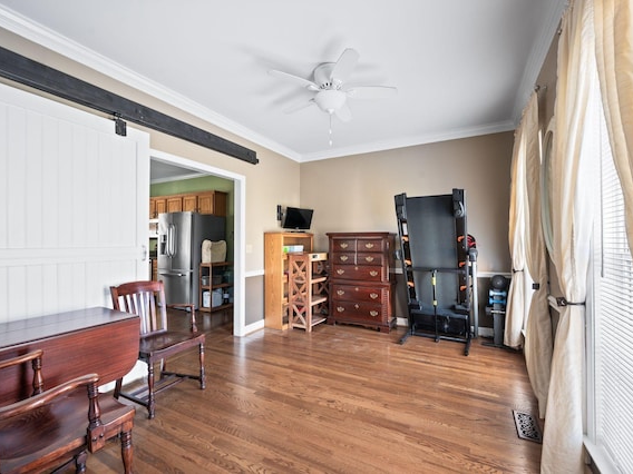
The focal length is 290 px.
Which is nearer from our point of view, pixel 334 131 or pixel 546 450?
pixel 546 450

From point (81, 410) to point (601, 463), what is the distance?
2.50 metres

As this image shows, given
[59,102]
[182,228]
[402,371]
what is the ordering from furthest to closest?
[182,228] → [402,371] → [59,102]

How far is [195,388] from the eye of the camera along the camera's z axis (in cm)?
251

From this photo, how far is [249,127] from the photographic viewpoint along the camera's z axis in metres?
3.89

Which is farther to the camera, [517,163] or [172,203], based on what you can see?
[172,203]

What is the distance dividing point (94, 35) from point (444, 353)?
430 cm

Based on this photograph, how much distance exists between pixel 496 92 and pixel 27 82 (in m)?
4.03

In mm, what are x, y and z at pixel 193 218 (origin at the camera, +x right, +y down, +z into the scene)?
(-2256, -335, 5309)

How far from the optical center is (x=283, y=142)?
4518mm

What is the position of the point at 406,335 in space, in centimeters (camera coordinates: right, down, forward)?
(115, 126, 370)

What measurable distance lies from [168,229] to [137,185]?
310 cm

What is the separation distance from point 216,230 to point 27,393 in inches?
173

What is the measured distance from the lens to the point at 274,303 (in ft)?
14.1

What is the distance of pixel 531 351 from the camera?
212 centimetres

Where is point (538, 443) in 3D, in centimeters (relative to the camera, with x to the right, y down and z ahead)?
(138, 129, 180)

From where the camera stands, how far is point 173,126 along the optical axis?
118 inches

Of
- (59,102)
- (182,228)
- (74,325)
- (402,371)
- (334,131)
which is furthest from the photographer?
(182,228)

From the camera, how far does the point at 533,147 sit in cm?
217

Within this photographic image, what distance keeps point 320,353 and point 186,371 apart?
1401mm

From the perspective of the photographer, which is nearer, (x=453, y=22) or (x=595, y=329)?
(x=595, y=329)

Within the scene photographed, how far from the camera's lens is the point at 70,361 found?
1646mm

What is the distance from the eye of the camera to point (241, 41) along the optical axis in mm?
2212
